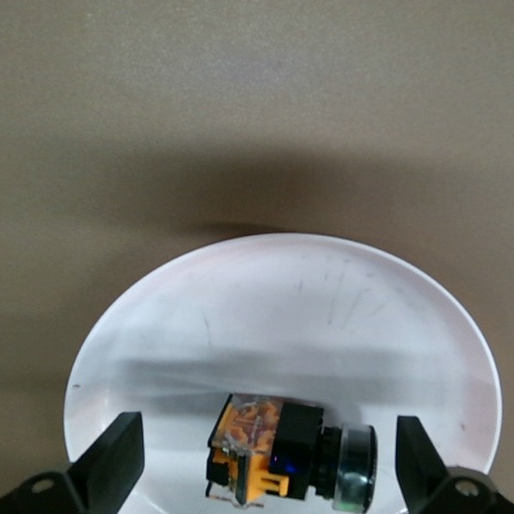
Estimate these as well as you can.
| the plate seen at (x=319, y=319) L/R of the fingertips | right |
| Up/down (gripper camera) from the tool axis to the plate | up |
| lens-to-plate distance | 18.4 centimeters |
